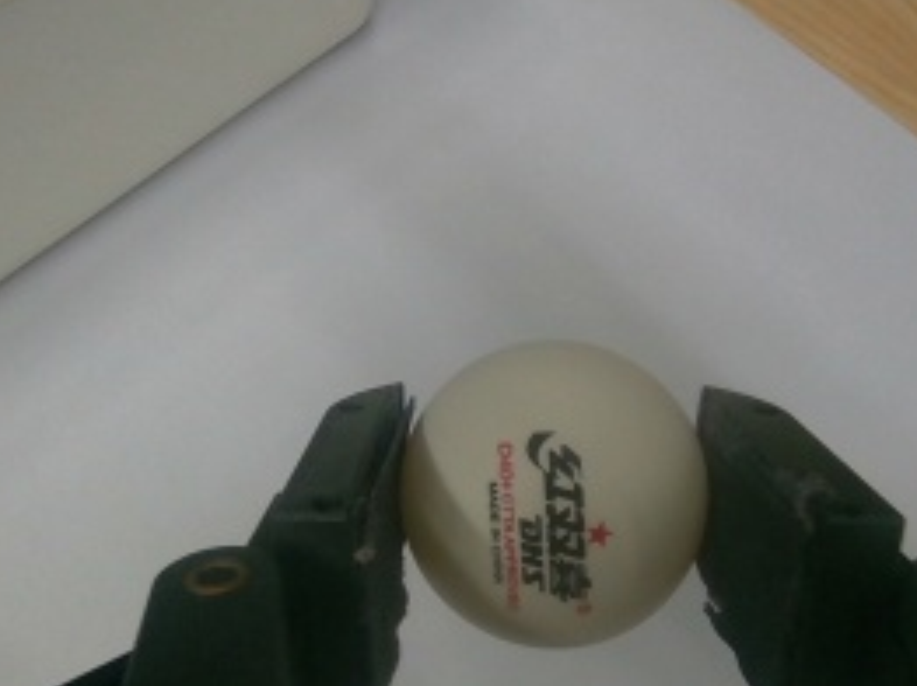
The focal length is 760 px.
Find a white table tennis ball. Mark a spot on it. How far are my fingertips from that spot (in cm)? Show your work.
Where the fingertips would meet: pixel (534, 453), depth ≈ 11.2 cm
White table tennis ball: pixel (554, 477), depth ≈ 8.5 cm
Ahead = object depth - fingertip depth = 8.5 - 11.2 = -2.7 cm
Right of the fingertips ≈ 0.0 cm
Down from the fingertips ≈ 0.1 cm
Straight-line distance = √(ahead² + right² + down²) = √((-2.7)² + 0.0² + 0.1²) = 2.7 cm
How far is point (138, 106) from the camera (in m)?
0.249
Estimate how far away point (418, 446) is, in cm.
9.3
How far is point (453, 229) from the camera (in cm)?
27.8
